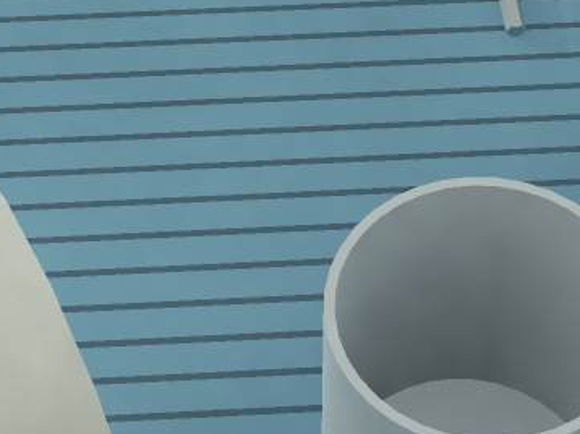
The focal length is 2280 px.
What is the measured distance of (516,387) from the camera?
72.4cm

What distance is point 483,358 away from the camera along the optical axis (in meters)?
0.72

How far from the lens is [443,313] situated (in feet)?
2.28

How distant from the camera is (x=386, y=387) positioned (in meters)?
0.72

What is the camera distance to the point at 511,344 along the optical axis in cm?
70.5

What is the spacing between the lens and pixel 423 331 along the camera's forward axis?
0.70 m

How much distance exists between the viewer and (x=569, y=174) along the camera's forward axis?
2.557ft

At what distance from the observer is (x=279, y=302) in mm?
749

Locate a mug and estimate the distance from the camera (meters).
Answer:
(485,358), 0.716 meters
